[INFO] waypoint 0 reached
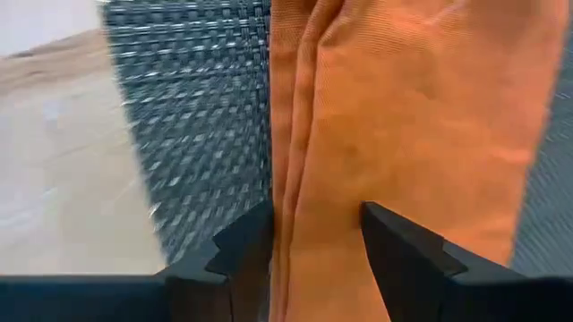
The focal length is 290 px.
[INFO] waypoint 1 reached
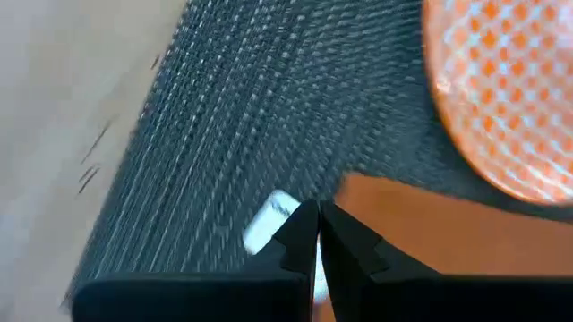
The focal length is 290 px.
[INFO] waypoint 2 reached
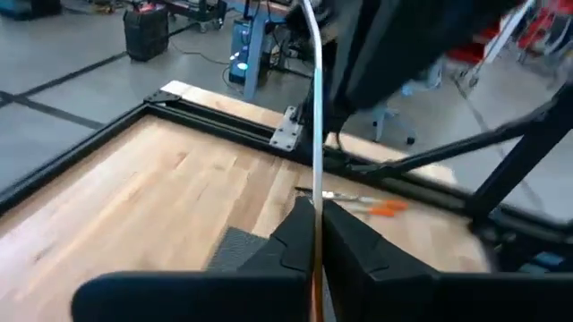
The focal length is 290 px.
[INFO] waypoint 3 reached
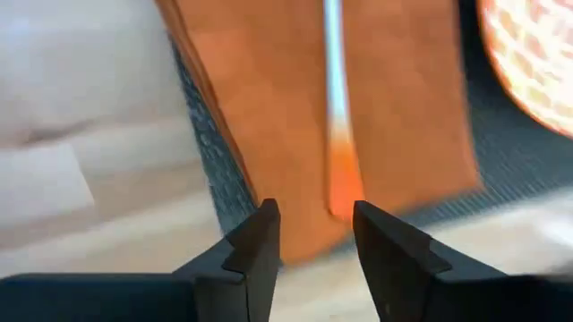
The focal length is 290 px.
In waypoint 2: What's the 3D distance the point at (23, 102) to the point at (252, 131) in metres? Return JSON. {"value_m": 2.122}
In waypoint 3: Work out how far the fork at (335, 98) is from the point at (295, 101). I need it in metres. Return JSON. {"value_m": 0.020}
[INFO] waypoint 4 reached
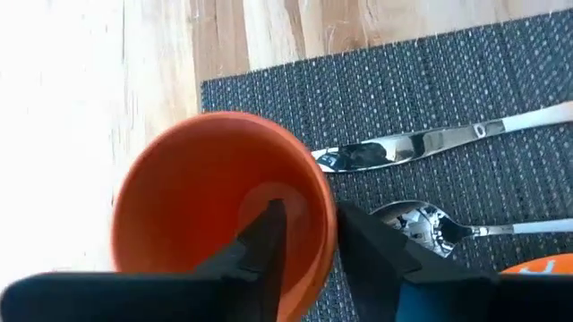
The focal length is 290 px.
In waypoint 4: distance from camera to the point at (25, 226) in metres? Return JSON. {"value_m": 0.228}
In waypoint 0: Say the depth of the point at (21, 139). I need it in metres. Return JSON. {"value_m": 0.086}
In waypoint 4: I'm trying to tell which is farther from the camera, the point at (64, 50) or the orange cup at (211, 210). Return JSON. {"value": "point at (64, 50)"}
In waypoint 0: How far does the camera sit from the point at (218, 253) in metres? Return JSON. {"value_m": 0.065}
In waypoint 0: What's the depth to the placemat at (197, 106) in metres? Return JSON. {"value_m": 0.096}
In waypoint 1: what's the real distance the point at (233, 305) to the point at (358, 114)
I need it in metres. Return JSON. {"value_m": 0.135}
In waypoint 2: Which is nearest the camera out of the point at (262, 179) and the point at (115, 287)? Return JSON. {"value": "point at (115, 287)"}
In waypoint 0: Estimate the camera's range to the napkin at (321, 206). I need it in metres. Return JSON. {"value_m": 0.103}
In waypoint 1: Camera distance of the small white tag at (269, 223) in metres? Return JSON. {"value_m": 0.148}
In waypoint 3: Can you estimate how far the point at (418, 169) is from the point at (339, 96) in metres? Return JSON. {"value_m": 0.069}
